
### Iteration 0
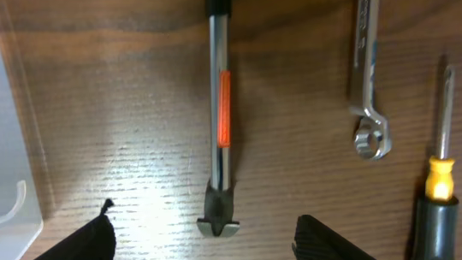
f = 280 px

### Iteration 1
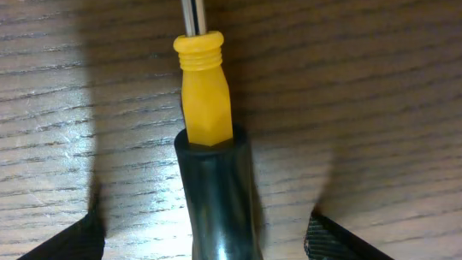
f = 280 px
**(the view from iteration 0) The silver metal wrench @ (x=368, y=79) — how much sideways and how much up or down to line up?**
Slide 82 millimeters right and 40 millimeters up.

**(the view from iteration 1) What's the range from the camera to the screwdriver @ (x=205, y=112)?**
60 millimeters or so.

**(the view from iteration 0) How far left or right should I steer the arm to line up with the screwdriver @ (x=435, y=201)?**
Something like 132 millimeters right.

